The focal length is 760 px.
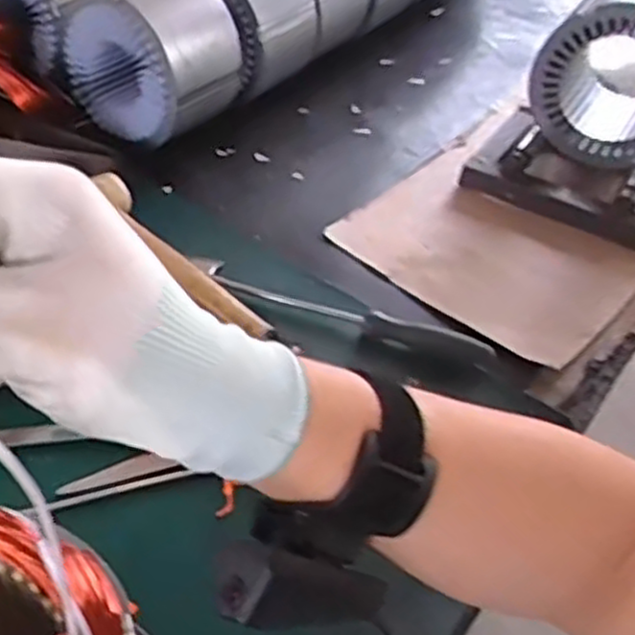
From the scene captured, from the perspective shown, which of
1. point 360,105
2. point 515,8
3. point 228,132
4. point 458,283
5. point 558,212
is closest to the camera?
point 458,283

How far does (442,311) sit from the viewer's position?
0.674m

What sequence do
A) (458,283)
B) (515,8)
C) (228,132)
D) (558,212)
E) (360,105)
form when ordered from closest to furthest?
(458,283) → (558,212) → (228,132) → (360,105) → (515,8)

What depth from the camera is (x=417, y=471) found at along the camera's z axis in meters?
0.279

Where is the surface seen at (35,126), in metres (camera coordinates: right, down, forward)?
(-0.283, -0.192, 0.743)

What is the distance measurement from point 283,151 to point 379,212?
6.15 inches

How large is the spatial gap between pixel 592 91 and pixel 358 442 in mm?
743

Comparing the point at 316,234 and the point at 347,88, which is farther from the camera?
the point at 347,88

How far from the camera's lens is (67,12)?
2.480 feet

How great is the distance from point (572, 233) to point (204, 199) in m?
0.361

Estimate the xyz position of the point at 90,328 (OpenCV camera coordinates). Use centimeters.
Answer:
(-6.3, 0.3, 20.5)

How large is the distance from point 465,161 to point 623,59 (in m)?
0.367

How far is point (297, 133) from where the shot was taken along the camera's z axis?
89.2cm

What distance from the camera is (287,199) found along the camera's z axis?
2.575 ft

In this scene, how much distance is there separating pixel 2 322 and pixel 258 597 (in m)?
0.136

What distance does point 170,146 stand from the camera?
0.835 m

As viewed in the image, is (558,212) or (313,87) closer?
(558,212)

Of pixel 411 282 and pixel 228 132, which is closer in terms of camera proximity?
pixel 411 282

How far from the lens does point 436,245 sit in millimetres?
735

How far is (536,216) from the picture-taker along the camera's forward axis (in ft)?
2.584

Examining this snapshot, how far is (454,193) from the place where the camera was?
0.814 meters

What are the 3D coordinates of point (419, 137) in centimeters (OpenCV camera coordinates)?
(11.4, -20.5, 89.3)

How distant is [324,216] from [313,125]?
193mm
